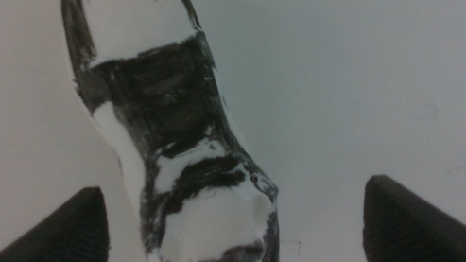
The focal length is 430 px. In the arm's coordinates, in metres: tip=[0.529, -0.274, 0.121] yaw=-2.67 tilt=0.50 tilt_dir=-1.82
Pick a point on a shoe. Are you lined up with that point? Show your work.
Shoe: at (162, 121)
Going straight down, the gripper lands at: (230, 198)
Gap right in the image ≈ -0.017 m
Gap up in the image ≈ 0.023 m
Image right, in the arm's axes = (cos(yaw), sin(yaw)) = (cos(-2.67), sin(-2.67)) = (-0.891, -0.454)
Image up, in the arm's axes = (-sin(yaw), cos(yaw)) = (0.454, -0.891)
Move = gap right * image right + gap up * image up = -0.017 * (-0.891, -0.454) + 0.023 * (0.454, -0.891) = (0.026, -0.013) m
Target = tip + move = (0.529, -0.274) + (0.026, -0.013) = (0.555, -0.287) m
Distance to move = sqrt(0.026^2 + (-0.013)^2) = 0.029 m
Lined up (within 0.02 m)? 0.029 >= 0.02, so no
